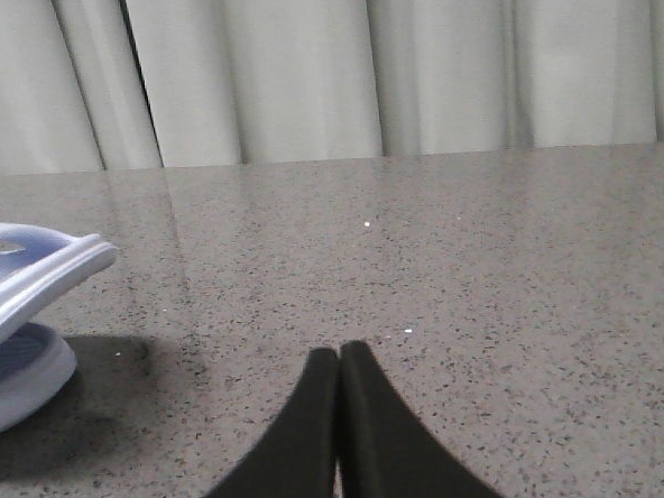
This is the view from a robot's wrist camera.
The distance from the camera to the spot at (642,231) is 382 mm.
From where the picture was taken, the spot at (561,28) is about 557 mm away.
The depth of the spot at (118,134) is 663 mm.
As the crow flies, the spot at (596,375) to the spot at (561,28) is 434 mm.
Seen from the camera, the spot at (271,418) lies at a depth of 241 mm.
